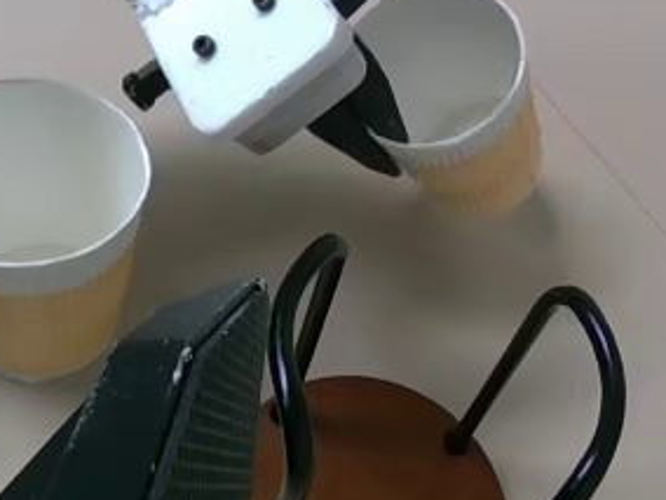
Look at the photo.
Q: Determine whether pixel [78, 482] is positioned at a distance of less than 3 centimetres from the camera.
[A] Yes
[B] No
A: B
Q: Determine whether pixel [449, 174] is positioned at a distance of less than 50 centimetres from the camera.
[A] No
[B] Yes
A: B
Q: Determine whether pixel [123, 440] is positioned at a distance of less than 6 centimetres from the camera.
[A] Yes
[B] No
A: B
